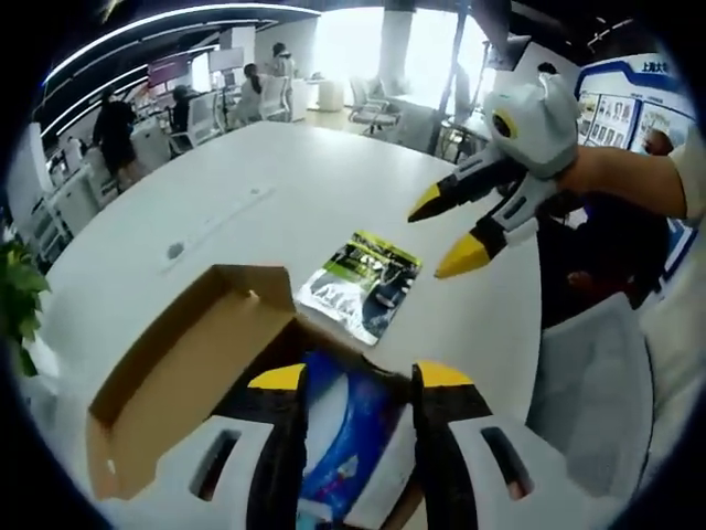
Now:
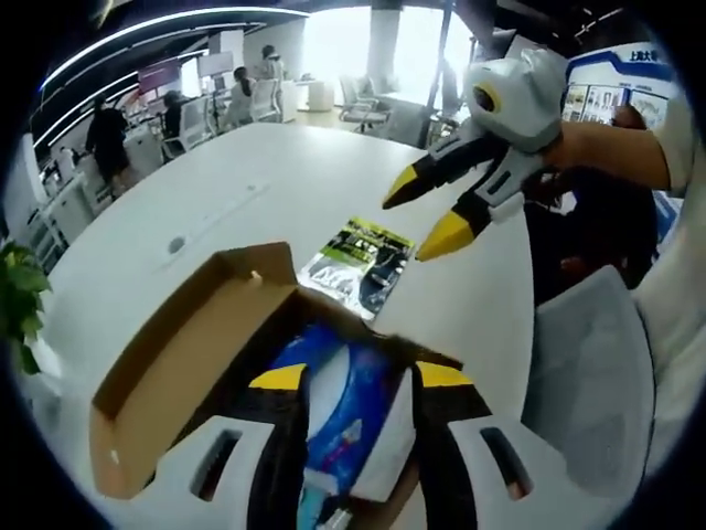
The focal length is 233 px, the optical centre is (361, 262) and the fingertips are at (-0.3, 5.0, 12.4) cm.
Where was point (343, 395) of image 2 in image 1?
[340, 432]
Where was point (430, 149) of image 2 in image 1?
[453, 168]
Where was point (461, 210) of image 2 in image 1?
[478, 233]
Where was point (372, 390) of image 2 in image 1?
[370, 423]
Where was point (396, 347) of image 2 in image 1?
[397, 383]
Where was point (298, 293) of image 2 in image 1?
[296, 322]
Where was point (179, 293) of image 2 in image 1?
[177, 303]
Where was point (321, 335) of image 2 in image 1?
[320, 362]
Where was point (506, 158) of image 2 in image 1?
[523, 184]
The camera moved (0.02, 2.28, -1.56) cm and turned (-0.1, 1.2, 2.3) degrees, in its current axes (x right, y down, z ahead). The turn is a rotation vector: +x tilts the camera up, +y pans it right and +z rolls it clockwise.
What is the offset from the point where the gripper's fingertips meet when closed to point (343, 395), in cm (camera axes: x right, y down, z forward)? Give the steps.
Same point in image 1: (340, 432)
Lens distortion: too large to triangulate
Estimated depth ~ 14.9 cm
Right of the camera ~ -1.3 cm
Down from the camera ~ 9.6 cm
Offset = (right, down, depth) - fingertips = (-1.3, 9.6, 14.9) - (-0.3, 5.0, 12.4) = (-1.0, 4.6, 2.5) cm
Between the fingers? no
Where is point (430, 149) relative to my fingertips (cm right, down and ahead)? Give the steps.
Same point in image 1: (453, 168)
Lens distortion: too large to triangulate
Estimated depth ~ 19.5 cm
Right of the camera ~ 6.5 cm
Down from the camera ~ -10.7 cm
Offset = (right, down, depth) - fingertips = (6.5, -10.7, 19.5) - (-0.3, 5.0, 12.4) = (6.8, -15.7, 7.1) cm
Between the fingers? no
